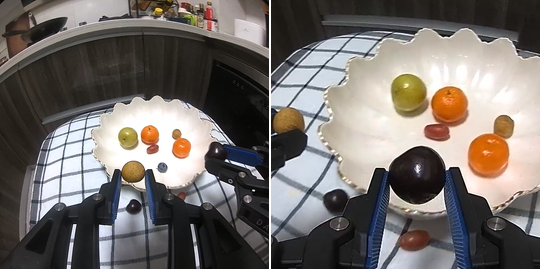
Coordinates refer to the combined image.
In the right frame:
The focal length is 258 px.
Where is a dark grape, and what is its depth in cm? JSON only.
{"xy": [335, 199], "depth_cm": 24.4}
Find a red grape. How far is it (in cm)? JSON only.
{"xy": [414, 239], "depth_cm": 21.7}
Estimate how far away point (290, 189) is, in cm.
27.3
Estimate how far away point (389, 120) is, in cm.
33.9
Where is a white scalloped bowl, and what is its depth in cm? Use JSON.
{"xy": [496, 70], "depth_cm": 35.7}
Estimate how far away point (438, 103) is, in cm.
31.7
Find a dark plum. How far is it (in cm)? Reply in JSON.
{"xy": [417, 180], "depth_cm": 11.1}
